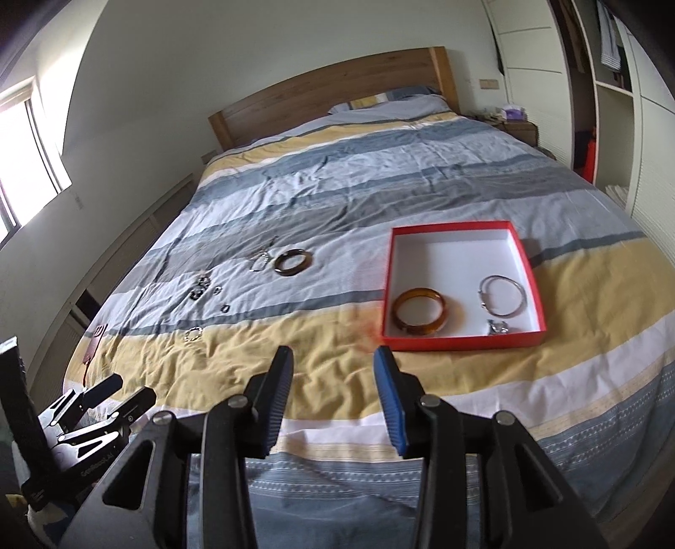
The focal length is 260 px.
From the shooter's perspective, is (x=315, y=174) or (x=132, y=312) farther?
(x=315, y=174)

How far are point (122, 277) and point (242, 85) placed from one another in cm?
159.2

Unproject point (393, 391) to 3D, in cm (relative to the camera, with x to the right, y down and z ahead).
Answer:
(2.1, 3.8, 8.5)

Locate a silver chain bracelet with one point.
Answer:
(260, 261)

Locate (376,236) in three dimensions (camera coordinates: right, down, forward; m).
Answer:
(0.080, -0.091, 0.483)

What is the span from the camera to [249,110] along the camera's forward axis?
155.3 centimetres

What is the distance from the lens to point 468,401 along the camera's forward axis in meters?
0.21

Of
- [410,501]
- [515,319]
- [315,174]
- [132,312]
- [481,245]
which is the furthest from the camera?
[315,174]

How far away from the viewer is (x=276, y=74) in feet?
4.50

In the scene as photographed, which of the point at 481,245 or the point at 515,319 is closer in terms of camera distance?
the point at 515,319

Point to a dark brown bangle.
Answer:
(293,263)

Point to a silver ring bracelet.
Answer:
[193,335]

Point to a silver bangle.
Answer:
(504, 296)

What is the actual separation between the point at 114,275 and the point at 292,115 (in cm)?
162.9

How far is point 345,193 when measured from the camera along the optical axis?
0.68 meters

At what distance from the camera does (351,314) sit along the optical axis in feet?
1.18

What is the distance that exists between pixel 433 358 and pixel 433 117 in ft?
4.65

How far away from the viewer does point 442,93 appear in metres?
1.33

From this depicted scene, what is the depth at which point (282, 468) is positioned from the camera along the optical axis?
0.679ft

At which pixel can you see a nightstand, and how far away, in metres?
(517, 127), 1.146 metres

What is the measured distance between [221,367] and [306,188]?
613mm

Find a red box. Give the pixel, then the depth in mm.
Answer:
[460,340], 258 mm

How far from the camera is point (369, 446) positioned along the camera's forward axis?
0.22m
